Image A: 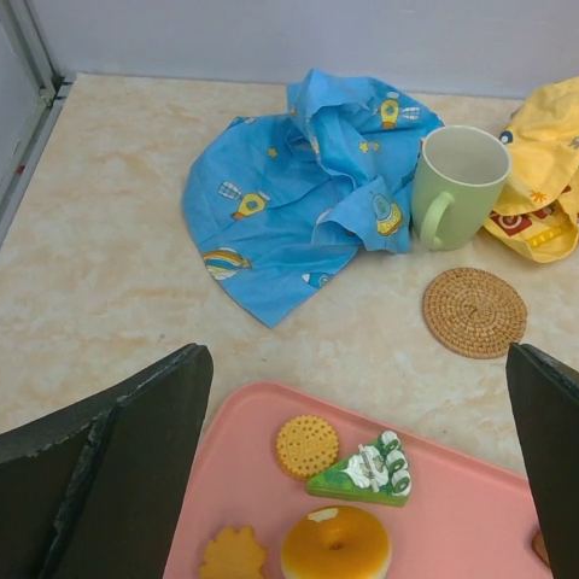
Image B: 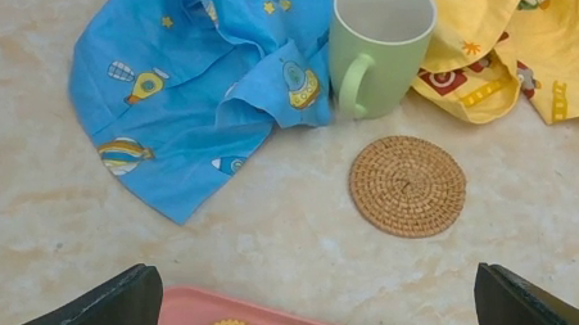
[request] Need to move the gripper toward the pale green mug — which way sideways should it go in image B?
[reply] right
